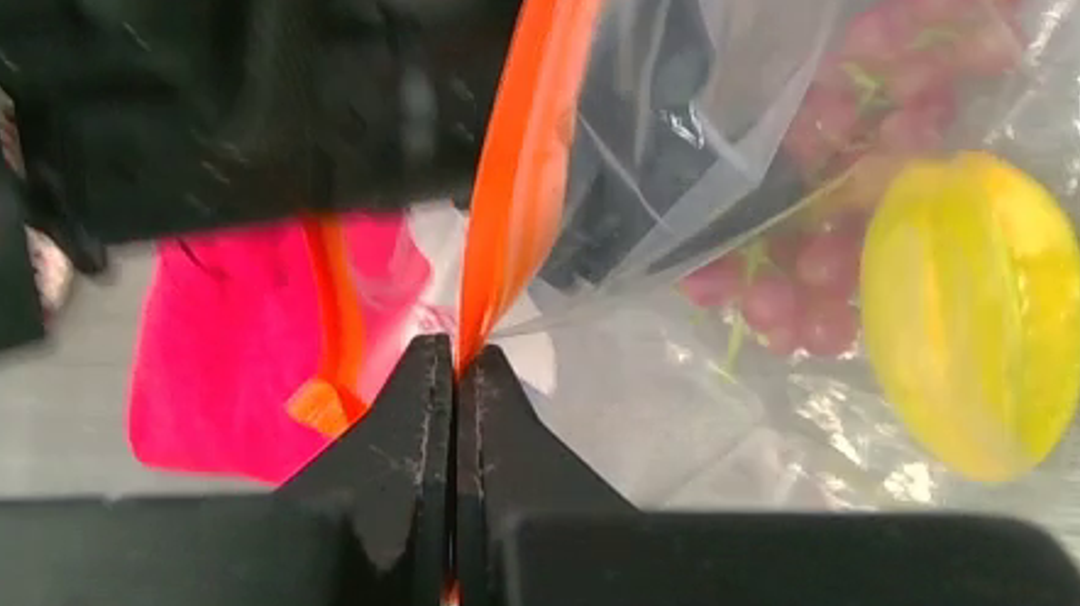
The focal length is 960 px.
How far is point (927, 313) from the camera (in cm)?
28.3
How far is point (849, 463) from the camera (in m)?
0.330
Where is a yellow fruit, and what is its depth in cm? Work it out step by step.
Position in the image: (971, 270)
Endpoints: (974, 155), (974, 477)
Span in the image = 477 - 155 = 322 px
Physical span ~ 9.9 cm
Distance = focal length * physical span / span in the image = 960 * 9.9 / 322 = 29.5 cm
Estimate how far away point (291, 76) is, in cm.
18.2
